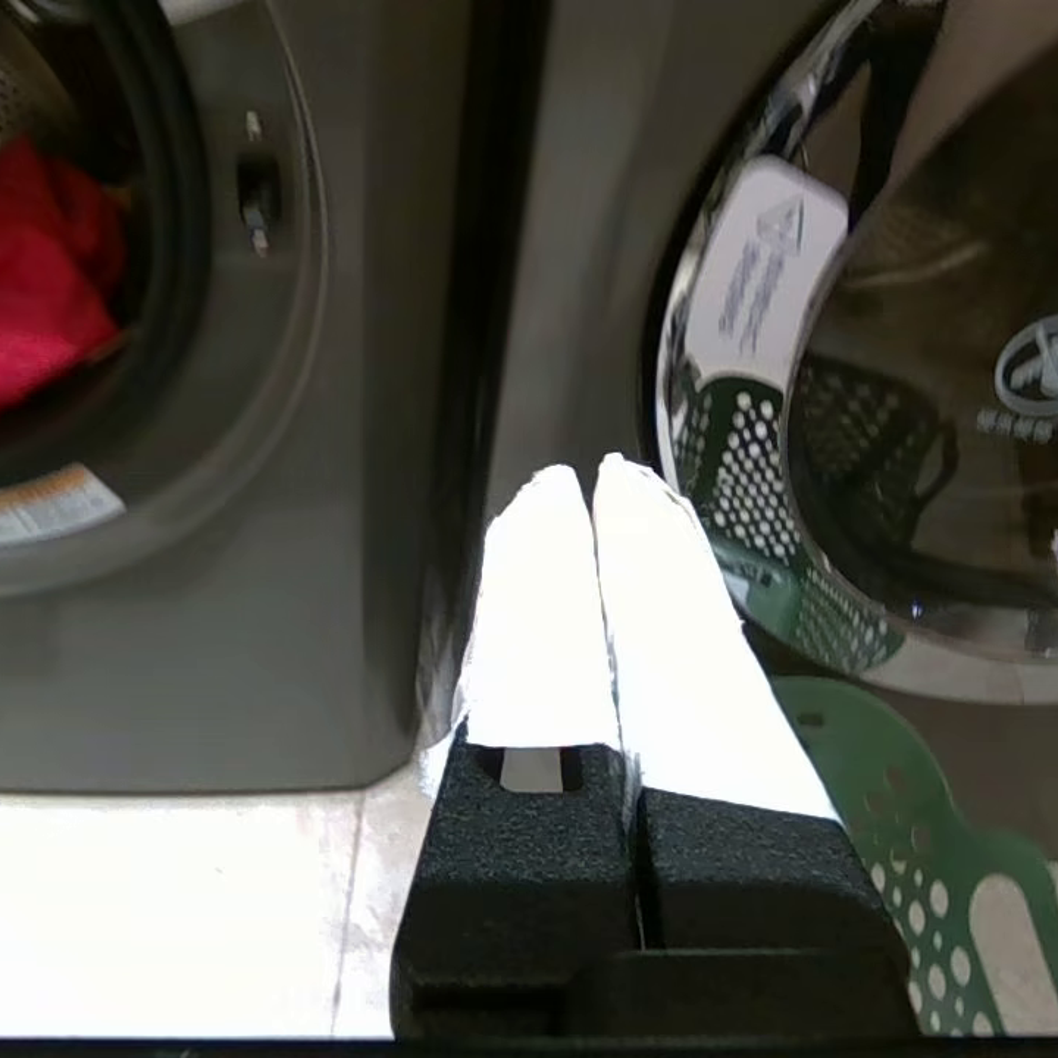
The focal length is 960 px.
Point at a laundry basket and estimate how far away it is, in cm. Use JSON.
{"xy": [927, 857], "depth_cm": 58.3}
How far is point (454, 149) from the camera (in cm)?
43.9
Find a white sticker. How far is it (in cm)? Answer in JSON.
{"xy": [778, 232], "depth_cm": 40.4}
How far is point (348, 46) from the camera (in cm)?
38.1
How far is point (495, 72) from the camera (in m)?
0.42
